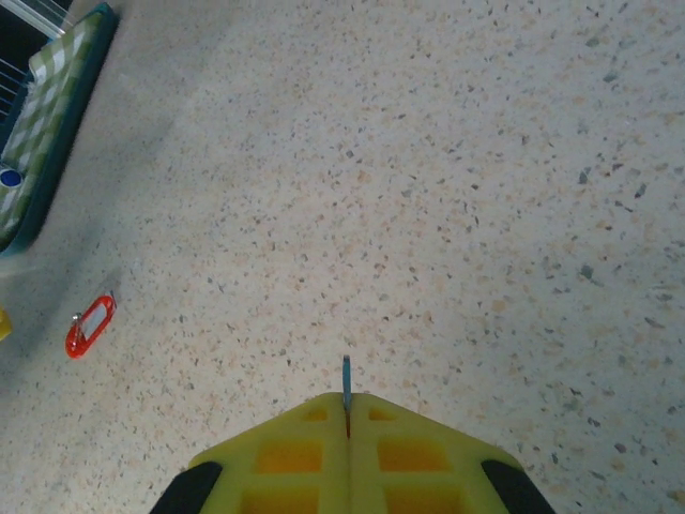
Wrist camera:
What's the distance to the point at (x=260, y=21) from the camera position?
[a] 18 centimetres
[b] 7 centimetres
[c] 12 centimetres
[d] 28 centimetres

d

The point at (x=444, y=198) to the point at (x=339, y=174), how far?
[a] 3 centimetres
[b] 6 centimetres

b

Is the point at (x=640, y=233) further away from the camera than the point at (x=339, y=174)?
[a] No
[b] Yes

a

